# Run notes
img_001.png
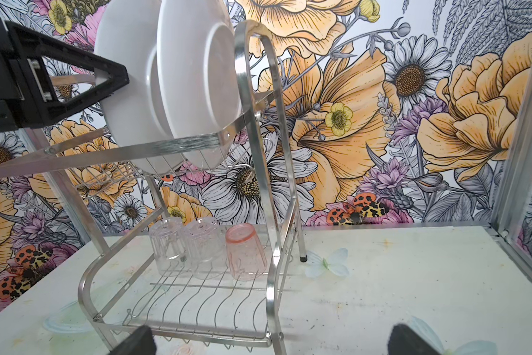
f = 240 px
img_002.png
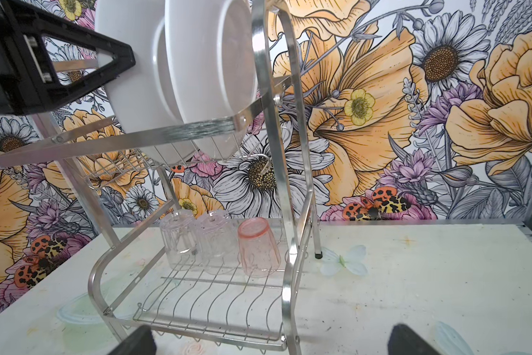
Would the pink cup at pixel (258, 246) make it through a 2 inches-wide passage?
nope
